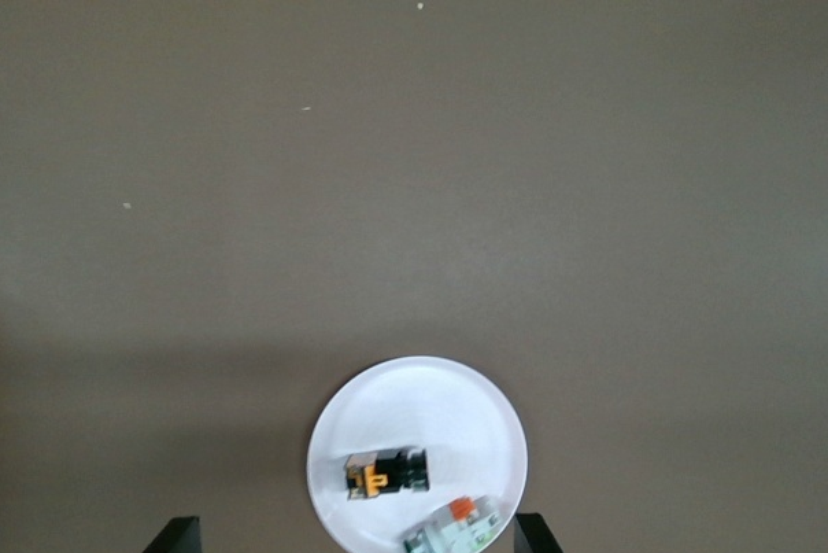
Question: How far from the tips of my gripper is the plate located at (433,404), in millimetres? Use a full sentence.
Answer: The Euclidean distance from the gripper fingertips to the plate is 295 millimetres.

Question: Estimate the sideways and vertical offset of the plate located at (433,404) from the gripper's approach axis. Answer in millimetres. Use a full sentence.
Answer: Aligning the claw with the plate located at (433,404) in the gripper frame takes 49 millimetres right and 36 millimetres down.

